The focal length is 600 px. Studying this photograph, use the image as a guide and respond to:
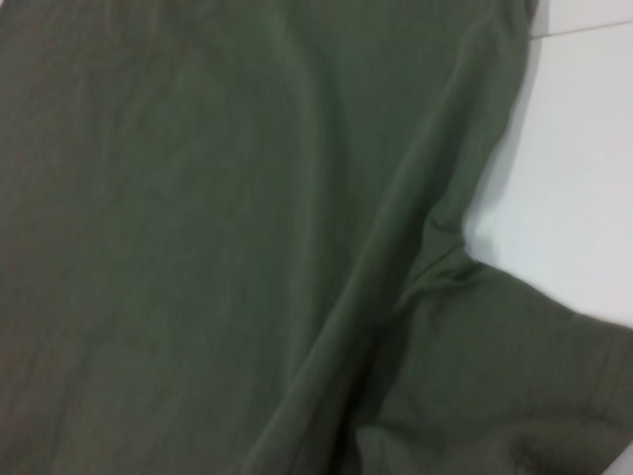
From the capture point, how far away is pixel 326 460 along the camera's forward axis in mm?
244

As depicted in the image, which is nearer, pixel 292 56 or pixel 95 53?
pixel 292 56

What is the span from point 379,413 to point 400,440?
0.015m

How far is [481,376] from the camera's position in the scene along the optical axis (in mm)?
233

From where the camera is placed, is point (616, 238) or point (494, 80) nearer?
point (616, 238)

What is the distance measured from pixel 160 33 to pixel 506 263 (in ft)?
1.078

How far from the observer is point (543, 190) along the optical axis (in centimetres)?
26.1

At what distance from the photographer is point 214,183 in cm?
34.8

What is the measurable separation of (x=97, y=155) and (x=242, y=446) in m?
0.245

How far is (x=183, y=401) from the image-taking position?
0.283 meters

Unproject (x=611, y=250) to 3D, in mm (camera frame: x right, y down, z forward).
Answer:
(113, 5, 237)

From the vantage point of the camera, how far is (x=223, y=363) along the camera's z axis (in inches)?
11.15

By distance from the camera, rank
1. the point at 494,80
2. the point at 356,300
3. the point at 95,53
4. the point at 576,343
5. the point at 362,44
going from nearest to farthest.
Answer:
the point at 576,343 < the point at 356,300 < the point at 494,80 < the point at 362,44 < the point at 95,53

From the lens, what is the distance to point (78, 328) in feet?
1.109

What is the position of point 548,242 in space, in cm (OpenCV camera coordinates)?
(9.3, 0.2, 24.9)

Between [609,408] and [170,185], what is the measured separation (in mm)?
262

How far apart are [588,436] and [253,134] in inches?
9.31

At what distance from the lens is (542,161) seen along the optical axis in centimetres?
26.8

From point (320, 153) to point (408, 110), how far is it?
0.168 ft

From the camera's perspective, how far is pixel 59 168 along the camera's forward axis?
1.397 ft

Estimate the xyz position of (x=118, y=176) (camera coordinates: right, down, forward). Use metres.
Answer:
(-0.132, -0.041, 0.392)

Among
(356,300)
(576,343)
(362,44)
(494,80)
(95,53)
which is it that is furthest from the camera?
(95,53)
